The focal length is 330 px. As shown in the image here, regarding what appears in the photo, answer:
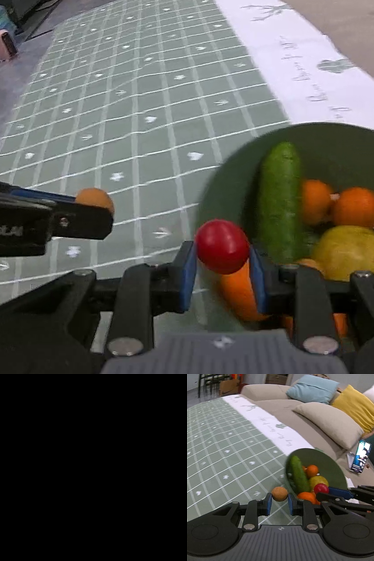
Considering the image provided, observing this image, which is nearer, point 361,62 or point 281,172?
point 281,172

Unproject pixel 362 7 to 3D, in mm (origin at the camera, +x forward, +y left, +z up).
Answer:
(590, -385, 405)

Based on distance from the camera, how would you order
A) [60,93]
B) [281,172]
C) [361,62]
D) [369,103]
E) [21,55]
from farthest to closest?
[21,55] > [60,93] > [361,62] > [369,103] > [281,172]

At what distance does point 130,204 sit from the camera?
365 millimetres

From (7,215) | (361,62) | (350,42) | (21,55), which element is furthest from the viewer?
(21,55)

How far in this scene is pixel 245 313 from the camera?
200mm

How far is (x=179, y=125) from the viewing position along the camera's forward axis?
17.18 inches

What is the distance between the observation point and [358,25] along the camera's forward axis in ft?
1.775

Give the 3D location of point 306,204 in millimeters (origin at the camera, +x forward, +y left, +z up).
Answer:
(270, -101, -16)

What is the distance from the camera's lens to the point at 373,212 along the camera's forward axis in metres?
0.246

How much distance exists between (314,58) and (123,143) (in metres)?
0.332

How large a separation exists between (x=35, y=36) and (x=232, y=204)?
2.762 m

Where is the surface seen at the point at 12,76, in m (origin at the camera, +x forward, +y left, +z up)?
(1.853, 1.147, 0.688)

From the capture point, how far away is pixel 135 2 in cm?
87.6

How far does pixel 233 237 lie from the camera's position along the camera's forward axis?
0.141 meters

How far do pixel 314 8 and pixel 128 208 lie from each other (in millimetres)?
606

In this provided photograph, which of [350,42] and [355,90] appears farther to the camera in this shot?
[350,42]

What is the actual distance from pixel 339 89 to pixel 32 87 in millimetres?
595

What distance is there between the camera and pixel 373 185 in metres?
0.263

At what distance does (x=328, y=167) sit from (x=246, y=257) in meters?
0.177

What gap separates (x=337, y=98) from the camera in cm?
41.0

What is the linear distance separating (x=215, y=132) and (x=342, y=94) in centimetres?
18.8

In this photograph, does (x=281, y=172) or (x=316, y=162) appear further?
(x=316, y=162)
